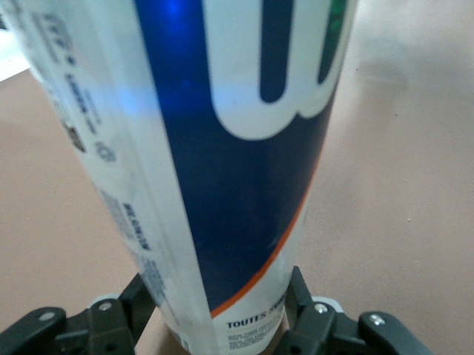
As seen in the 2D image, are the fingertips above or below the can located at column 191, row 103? Below.
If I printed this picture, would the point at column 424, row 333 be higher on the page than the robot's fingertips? No.
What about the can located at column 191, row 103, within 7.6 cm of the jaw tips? No.
